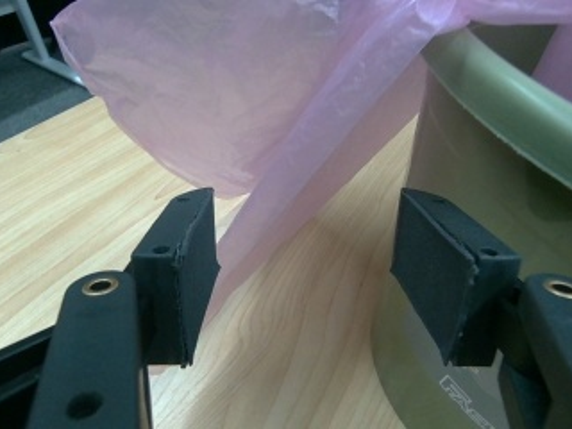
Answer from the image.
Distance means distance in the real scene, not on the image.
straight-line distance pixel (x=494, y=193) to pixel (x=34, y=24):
2141 mm
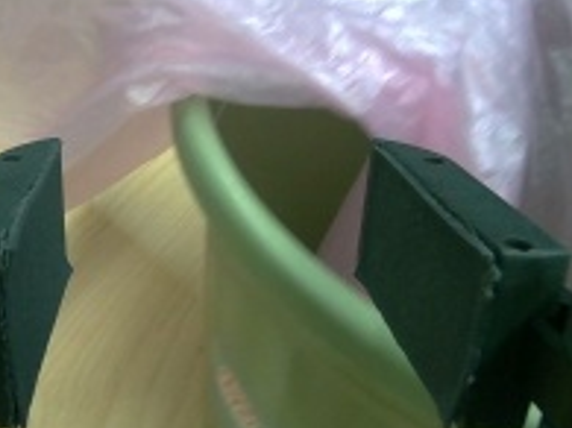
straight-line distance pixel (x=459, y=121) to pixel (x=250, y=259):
86 mm
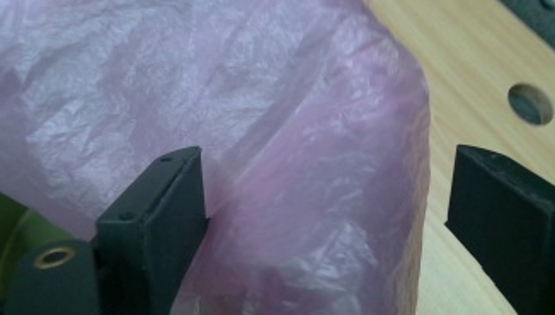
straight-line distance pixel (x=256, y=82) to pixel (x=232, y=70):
12 mm
